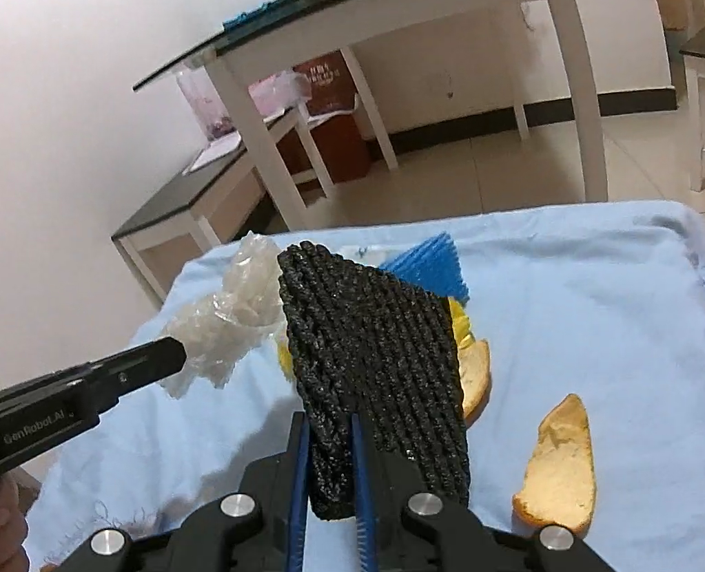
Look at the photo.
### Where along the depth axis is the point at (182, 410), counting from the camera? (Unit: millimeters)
Close to 314 millimeters.

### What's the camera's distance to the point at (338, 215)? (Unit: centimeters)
I'd estimate 166.5 centimeters.

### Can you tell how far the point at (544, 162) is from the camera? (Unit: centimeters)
The depth is 142.7 centimeters.

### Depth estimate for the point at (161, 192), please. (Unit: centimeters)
Approximately 122.6 centimeters.

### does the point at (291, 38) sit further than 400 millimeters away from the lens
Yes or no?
Yes

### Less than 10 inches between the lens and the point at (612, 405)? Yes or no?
Yes

